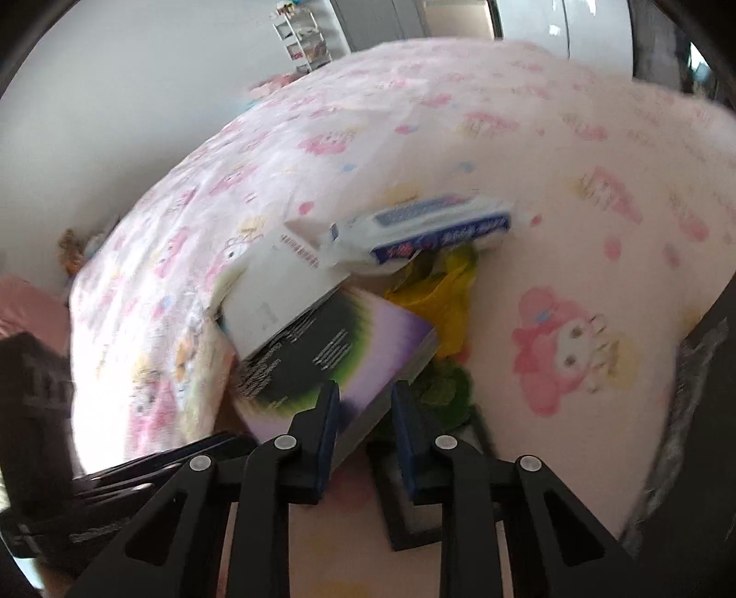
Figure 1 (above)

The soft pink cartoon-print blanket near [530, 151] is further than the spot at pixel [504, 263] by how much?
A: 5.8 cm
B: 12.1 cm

A

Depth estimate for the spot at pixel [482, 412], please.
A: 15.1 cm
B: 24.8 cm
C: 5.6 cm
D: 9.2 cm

A

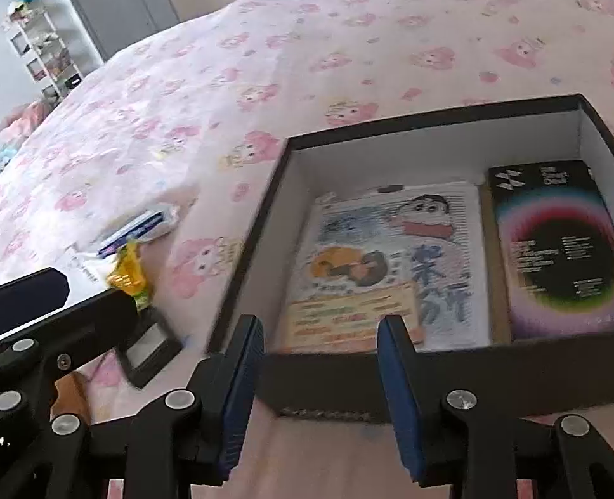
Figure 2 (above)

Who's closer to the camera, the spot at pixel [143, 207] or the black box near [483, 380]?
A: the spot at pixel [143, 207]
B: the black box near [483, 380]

B

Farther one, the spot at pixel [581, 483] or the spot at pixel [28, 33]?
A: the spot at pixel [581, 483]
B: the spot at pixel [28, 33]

B

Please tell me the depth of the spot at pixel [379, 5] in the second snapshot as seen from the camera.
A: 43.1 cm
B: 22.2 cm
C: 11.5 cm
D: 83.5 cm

D

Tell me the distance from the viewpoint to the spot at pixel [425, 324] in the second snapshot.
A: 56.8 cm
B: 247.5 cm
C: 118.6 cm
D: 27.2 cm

D

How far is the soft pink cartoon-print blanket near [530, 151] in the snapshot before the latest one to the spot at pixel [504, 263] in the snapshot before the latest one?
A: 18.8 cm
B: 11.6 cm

A

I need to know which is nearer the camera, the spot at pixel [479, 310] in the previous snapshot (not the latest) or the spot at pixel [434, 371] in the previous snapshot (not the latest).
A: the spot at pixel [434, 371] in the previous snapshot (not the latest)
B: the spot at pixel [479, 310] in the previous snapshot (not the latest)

A

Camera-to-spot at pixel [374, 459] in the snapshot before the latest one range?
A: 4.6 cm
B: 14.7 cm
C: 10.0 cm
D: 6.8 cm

B

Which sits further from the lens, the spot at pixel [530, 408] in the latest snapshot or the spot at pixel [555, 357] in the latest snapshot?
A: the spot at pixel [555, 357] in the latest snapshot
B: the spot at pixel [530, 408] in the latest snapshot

B

